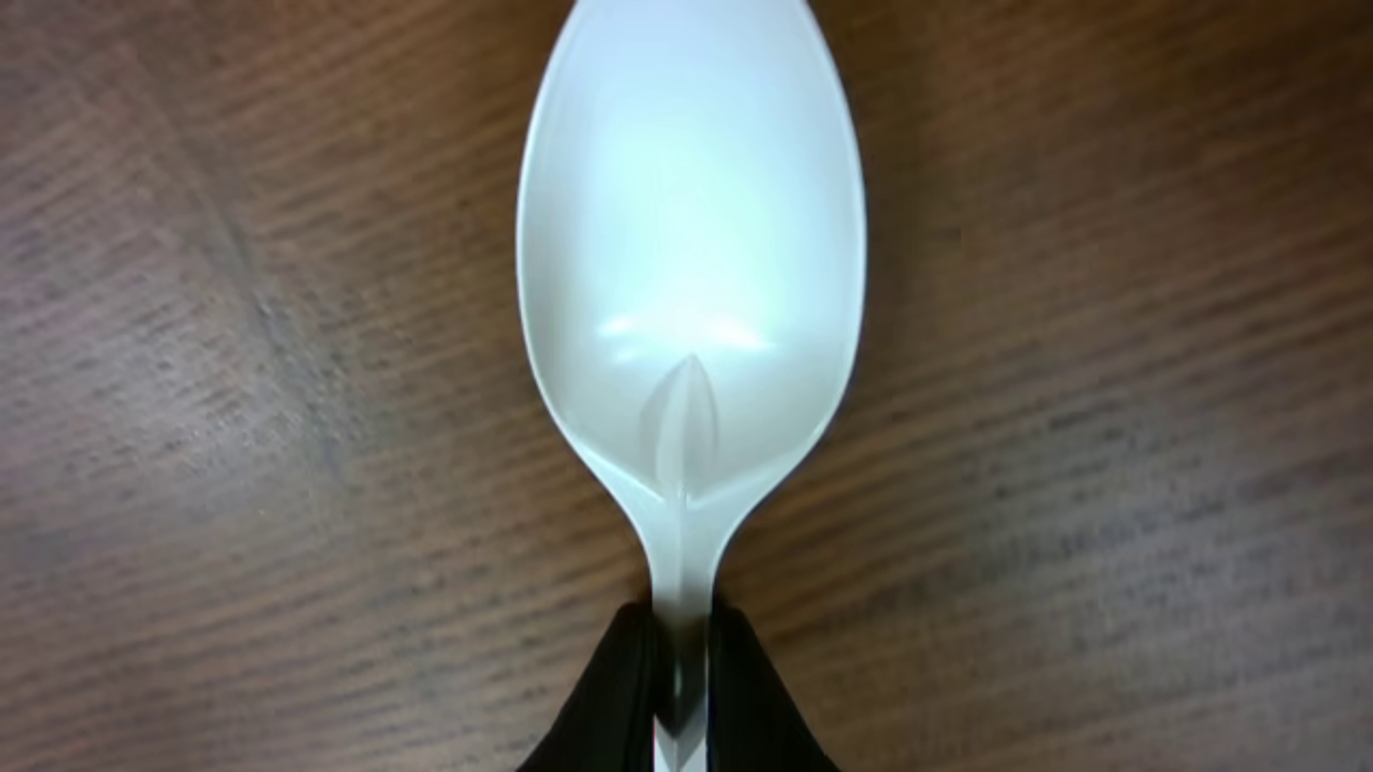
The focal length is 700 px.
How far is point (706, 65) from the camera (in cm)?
7.8
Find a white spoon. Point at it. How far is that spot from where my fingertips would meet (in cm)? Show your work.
Where the fingertips would meet: at (679, 639), depth: about 9.5 cm
White spoon: at (694, 228), depth: about 8.2 cm
Forward = object depth - fingertip depth = 8.2 - 9.5 = -1.3 cm
Right of the fingertips: about 0.2 cm
Down from the fingertips: about -5.3 cm
Distance = sqrt(forward^2 + right^2 + down^2) = sqrt((-1.3)^2 + 0.2^2 + (-5.3)^2) = 5.5 cm
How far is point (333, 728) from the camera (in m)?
0.102
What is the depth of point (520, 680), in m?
0.100
